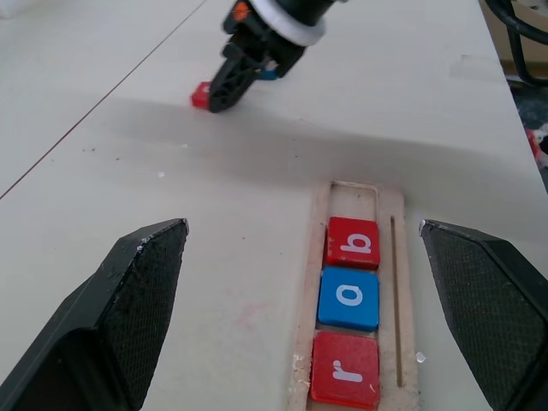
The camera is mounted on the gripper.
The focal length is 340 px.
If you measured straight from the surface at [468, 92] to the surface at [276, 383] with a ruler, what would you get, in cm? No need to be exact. About 33 cm, straight-line.
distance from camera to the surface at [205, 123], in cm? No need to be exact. About 30 cm.
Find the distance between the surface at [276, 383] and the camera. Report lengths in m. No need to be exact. Depth: 0.17 m.
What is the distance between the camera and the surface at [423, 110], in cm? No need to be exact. I'd estimate 32 cm.
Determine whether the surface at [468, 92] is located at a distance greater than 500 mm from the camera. no
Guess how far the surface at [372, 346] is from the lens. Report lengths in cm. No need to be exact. Estimated at 17 cm.
